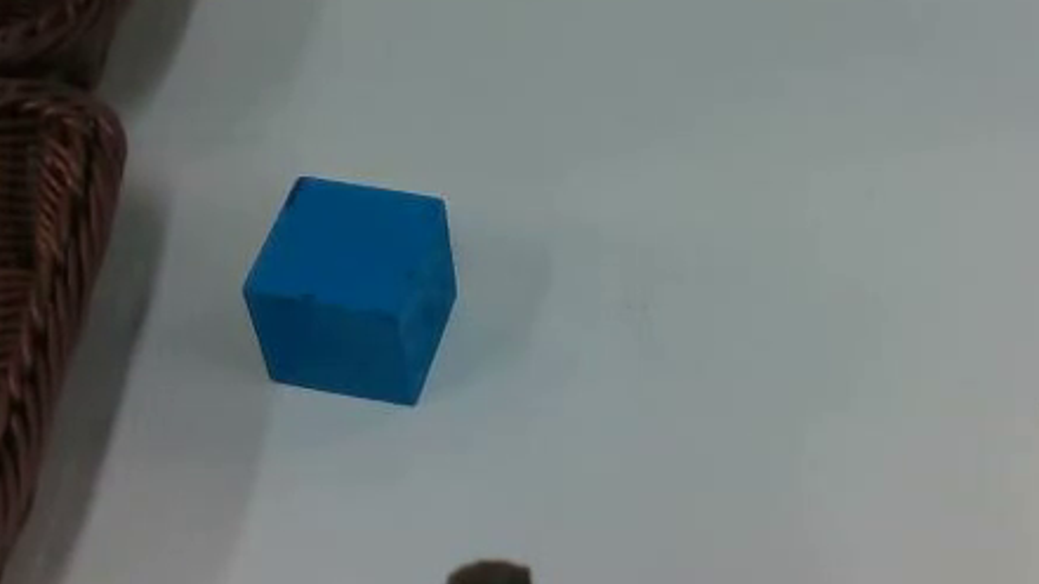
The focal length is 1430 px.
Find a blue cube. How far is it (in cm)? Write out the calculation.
Location: (349, 290)
Endpoints: (333, 391), (367, 187)
Size in the image = √((367 − 333)² + (391 − 187)²) = 207 px
True size ≈ 6.7 cm
Depth = focal length × true size ÷ size in the image = 1430 × 6.7 ÷ 207 = 46.3 cm
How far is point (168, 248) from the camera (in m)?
0.511
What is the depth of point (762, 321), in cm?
48.8
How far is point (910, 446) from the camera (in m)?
0.456
